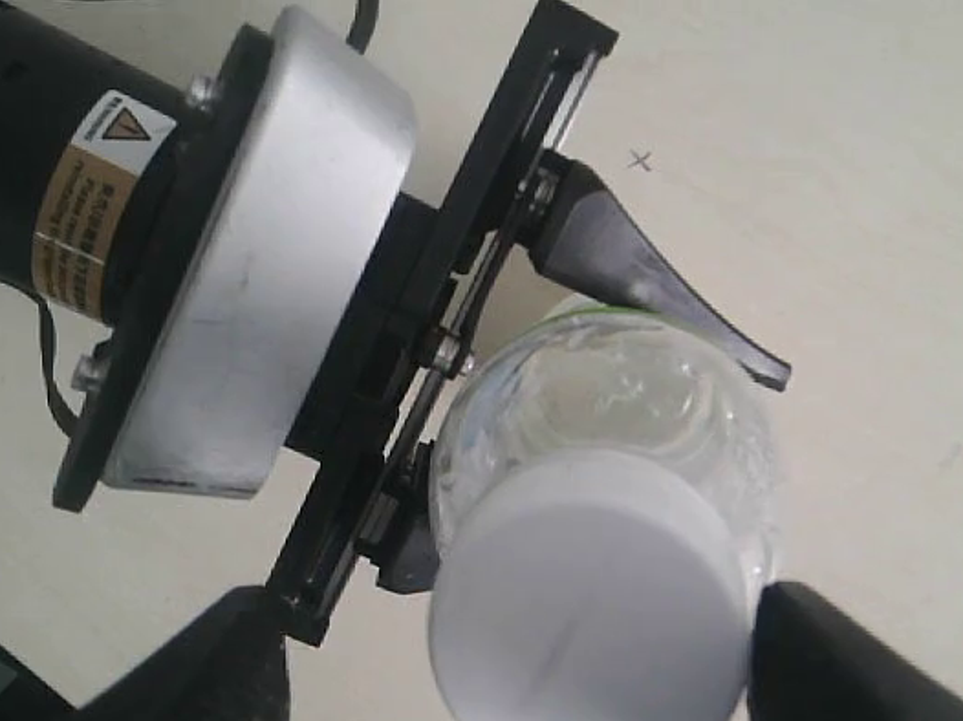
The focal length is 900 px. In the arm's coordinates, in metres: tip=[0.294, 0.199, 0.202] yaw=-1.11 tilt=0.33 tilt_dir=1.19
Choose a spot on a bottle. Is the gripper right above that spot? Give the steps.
Bottle: pixel (606, 476)
Going straight down, the gripper lands at: (522, 653)
Error right in the image ≈ 0.010 m
Error up in the image ≈ 0.024 m
Image right, in the arm's axes = (cos(yaw), sin(yaw)) = (cos(-1.11), sin(-1.11)) = (0.445, -0.896)
Image up, in the arm's axes = (-sin(yaw), cos(yaw)) = (0.896, 0.445)
Move = error right × image right + error up × image up = 0.010 × (0.445, -0.896) + 0.024 × (0.896, 0.445) = (0.026, 0.002) m
New position = tip + move = (0.294, 0.199) + (0.026, 0.002) = (0.320, 0.201) m
Distance to move = √(0.026² + 0.002²) = 0.026 m
Lined up (within 0.02 m)? 0.026 ≥ 0.02, so no
